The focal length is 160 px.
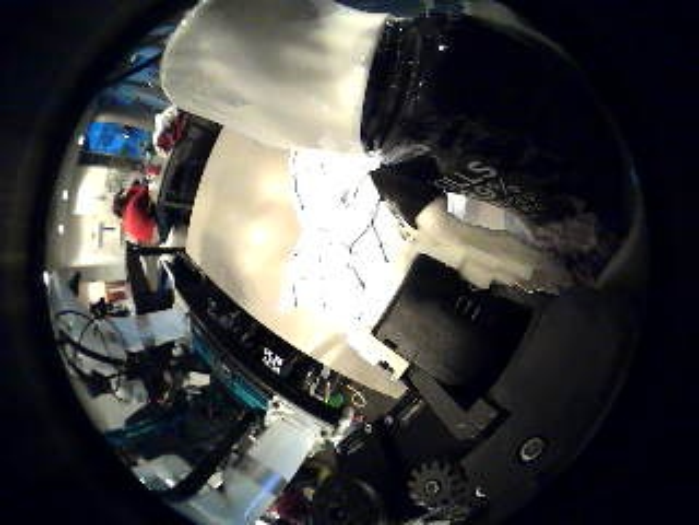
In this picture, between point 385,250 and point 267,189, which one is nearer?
point 385,250

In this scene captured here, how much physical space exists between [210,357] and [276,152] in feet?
1.79

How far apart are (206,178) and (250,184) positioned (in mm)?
263

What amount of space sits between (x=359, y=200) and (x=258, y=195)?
0.783 feet

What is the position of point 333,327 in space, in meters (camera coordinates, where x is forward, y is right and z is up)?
(0.268, -0.026, -0.116)

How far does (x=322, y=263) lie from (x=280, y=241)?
100mm

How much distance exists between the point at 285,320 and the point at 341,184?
0.26 meters

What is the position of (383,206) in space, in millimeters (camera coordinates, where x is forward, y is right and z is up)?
(218, 48, 71)

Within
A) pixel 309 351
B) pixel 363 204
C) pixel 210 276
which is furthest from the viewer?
pixel 210 276

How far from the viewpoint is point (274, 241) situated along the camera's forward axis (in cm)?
30.1

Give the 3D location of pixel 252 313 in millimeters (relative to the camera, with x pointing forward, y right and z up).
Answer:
(324, -214, -123)

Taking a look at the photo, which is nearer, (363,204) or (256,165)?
(363,204)

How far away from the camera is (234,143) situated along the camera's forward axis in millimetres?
355

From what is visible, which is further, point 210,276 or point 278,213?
point 210,276

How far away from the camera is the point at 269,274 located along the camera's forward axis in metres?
0.30

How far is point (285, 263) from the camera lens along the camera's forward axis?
29.4 centimetres

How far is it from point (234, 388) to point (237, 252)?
1.146ft

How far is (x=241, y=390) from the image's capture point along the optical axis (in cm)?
28.8

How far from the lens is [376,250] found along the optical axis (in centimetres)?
21.8

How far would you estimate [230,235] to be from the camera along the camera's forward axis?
0.34 metres

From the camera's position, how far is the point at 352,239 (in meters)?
0.22

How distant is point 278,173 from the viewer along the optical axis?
0.30 m

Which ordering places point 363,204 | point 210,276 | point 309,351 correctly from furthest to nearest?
point 210,276
point 309,351
point 363,204
